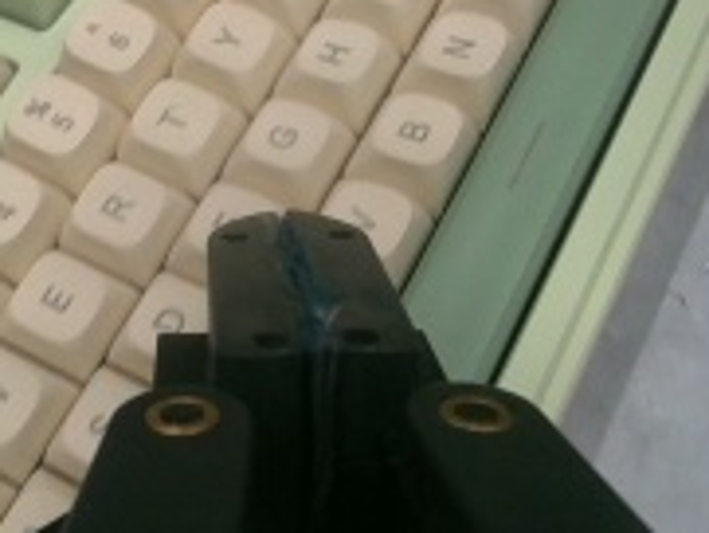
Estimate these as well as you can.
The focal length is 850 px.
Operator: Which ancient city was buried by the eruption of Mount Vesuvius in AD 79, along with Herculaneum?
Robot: Pompeii
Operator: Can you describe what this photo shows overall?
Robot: A black two-fingered gripper is held over a computer keyboard, with its fingers close together. The keyboard has cream keys with dark lettering, a green space bar and a pale green frame. A plain grey surface is visible at the right.
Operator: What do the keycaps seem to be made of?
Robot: They seem to be made of plastic.
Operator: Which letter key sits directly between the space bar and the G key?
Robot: The B key is between them.
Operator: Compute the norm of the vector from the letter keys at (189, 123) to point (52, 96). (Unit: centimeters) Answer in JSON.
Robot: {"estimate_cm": 2.5}
